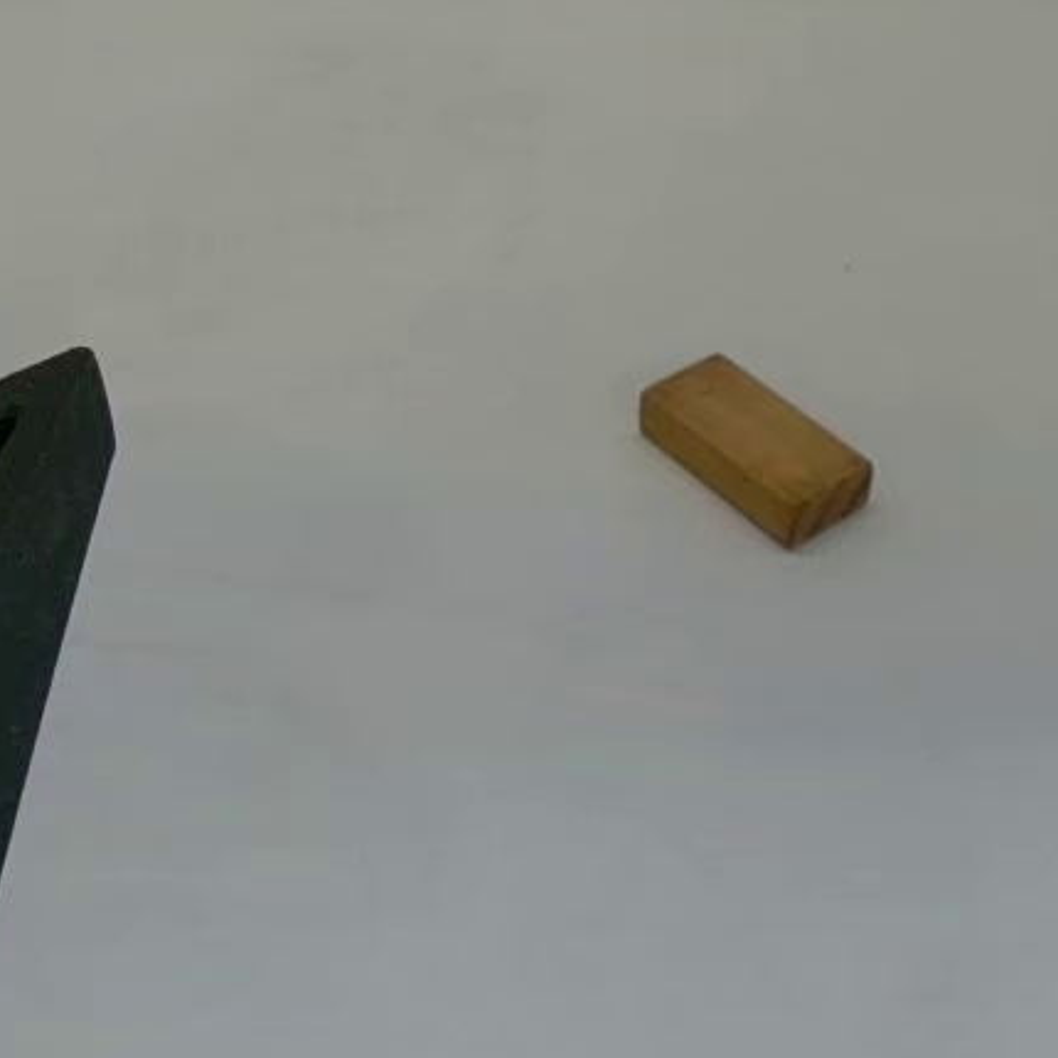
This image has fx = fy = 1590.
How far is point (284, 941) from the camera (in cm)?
34.2
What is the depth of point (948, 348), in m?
0.499
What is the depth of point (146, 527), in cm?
43.6
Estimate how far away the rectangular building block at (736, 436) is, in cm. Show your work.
Physical size ≈ 6.6 cm
Edge pixels: (661, 380), (846, 519)
Size in pixels = sqrt((846 - 661)^2 + (519 - 380)^2) = 231 px
Distance from the camera = focal length * physical size / size in pixels = 1590 * 6.6 / 231 = 45.4 cm
